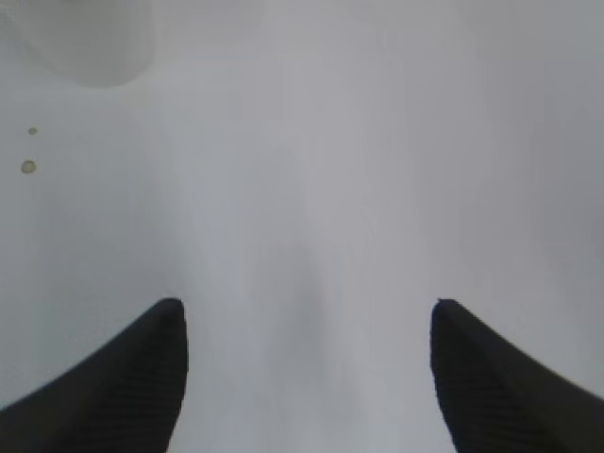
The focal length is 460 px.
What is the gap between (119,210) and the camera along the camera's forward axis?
0.756ft

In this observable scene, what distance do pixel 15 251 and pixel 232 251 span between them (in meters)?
0.100

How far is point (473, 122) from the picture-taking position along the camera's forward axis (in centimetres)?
27.2

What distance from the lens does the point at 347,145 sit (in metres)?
0.257

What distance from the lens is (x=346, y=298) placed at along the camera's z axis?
0.761ft

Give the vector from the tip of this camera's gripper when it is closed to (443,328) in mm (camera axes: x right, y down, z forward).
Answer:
(31, -4, -11)

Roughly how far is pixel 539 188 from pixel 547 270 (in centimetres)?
4.7

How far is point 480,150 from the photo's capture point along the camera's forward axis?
0.876 feet

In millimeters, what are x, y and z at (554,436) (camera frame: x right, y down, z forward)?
(35, 31, 65)

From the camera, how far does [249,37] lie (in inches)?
10.58

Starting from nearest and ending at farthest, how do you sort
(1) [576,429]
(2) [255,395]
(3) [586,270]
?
(1) [576,429] → (2) [255,395] → (3) [586,270]

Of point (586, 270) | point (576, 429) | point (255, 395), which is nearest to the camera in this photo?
point (576, 429)

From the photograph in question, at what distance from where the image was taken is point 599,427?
2.59 inches

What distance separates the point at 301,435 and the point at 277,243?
0.293 feet

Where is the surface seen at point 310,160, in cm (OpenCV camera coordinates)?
(0.4, -2.7, 25.2)

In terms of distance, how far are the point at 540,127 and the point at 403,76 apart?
0.086m

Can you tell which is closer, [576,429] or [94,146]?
[576,429]

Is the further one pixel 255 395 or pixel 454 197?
pixel 454 197

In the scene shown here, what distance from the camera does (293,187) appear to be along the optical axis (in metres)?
0.246

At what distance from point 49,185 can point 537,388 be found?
22.6 centimetres

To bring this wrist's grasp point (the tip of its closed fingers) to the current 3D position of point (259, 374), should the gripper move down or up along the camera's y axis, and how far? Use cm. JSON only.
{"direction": "down", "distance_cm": 4.4}

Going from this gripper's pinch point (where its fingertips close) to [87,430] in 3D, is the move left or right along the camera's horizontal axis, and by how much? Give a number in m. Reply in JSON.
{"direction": "left", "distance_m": 0.034}

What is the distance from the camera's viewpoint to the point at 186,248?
22.9cm

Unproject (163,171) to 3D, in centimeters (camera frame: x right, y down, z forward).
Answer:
(-7.1, -2.0, 23.9)

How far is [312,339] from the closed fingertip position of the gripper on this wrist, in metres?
0.108

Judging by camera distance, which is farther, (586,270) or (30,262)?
(586,270)

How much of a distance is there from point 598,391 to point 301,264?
16.1cm
